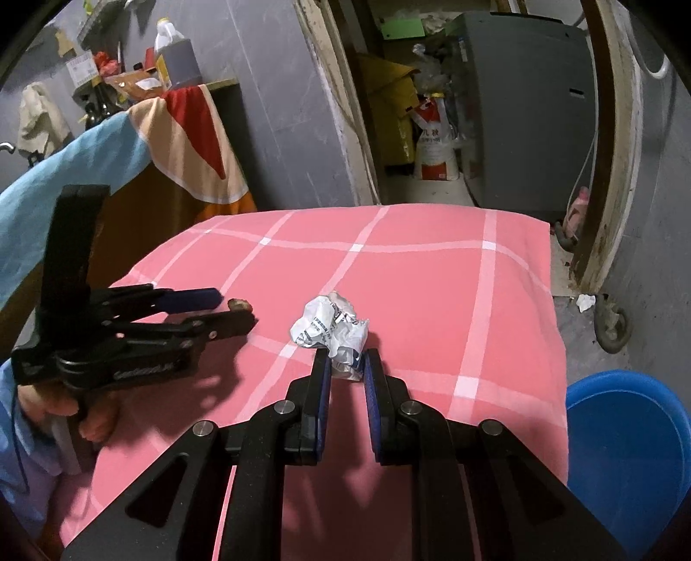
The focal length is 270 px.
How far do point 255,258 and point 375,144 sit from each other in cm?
55.0

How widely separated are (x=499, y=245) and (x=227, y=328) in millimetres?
193

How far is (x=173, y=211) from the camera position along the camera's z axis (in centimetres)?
39.2

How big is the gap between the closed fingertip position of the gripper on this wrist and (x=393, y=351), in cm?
2.5

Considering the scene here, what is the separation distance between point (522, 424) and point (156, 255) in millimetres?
401

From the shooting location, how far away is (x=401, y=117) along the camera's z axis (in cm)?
119.9

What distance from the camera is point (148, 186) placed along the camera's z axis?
1.091ft

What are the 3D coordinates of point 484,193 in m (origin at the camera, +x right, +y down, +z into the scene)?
(0.531, -0.351, 0.850)

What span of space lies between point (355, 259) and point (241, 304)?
0.10m

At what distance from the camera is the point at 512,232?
17.0cm

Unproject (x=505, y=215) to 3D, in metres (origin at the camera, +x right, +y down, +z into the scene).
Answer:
(0.135, -0.059, 0.185)

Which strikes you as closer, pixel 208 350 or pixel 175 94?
pixel 208 350

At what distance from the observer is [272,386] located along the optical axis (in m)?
0.14

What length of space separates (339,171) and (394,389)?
60.8 centimetres

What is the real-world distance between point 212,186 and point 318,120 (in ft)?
0.92

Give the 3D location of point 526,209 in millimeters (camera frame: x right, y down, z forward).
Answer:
(723, -305, 828)

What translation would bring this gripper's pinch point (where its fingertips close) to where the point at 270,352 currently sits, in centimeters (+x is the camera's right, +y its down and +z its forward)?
(-4.7, 0.5, 3.2)

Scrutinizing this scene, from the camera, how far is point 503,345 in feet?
0.35

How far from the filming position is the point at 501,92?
0.56 meters

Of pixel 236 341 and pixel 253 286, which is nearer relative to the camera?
pixel 236 341

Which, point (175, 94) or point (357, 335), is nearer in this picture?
point (357, 335)

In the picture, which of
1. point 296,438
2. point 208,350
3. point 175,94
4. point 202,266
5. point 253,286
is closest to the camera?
point 296,438

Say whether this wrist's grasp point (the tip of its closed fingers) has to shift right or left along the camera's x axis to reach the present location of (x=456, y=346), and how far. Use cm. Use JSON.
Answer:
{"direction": "right", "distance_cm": 5.3}

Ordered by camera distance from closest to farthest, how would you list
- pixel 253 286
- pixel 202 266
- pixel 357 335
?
1. pixel 357 335
2. pixel 253 286
3. pixel 202 266

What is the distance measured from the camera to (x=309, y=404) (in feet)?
0.27

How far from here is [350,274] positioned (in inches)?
7.67

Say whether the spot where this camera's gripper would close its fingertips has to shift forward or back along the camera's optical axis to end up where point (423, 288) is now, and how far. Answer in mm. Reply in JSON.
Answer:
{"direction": "forward", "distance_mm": 26}
